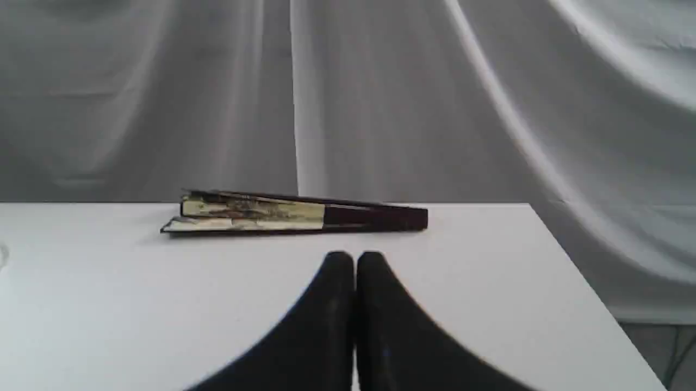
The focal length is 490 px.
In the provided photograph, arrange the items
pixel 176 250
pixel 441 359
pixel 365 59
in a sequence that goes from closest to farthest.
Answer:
pixel 441 359 → pixel 176 250 → pixel 365 59

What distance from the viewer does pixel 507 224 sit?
0.638 m

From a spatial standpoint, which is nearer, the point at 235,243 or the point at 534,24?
the point at 235,243

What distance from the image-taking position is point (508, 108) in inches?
42.90

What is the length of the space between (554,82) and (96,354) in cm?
99.0

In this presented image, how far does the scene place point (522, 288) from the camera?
50.5 cm

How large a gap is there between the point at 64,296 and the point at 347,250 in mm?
293

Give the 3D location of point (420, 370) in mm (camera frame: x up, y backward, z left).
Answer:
(-27, -66, -9)

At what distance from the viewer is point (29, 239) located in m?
0.611

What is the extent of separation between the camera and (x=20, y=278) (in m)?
0.530

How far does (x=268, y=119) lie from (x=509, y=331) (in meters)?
0.726

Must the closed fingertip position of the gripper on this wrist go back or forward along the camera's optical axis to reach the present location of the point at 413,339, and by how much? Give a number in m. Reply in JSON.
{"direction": "back", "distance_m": 0.045}

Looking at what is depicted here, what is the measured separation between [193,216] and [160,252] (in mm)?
82

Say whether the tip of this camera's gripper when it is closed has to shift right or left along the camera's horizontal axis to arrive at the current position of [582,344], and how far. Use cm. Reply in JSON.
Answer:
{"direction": "right", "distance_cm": 19.7}

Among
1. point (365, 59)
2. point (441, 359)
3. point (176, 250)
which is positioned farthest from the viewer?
point (365, 59)

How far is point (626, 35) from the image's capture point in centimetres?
106.0

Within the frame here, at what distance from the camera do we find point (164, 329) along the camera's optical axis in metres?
0.442

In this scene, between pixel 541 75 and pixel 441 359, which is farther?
pixel 541 75

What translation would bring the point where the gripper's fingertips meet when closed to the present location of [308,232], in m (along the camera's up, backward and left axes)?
(-0.051, -0.502, 0.058)

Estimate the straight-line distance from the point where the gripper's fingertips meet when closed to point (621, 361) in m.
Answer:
0.386

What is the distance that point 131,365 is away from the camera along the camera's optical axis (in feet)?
1.313

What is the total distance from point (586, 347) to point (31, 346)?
475mm

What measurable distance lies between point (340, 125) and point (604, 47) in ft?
1.934

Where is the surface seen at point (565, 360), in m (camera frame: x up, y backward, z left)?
(-0.159, -0.412, -0.174)

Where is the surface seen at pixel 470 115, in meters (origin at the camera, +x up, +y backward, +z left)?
(0.115, -1.083, -0.255)

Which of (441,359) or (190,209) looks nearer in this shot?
(441,359)

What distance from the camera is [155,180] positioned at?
1093 millimetres
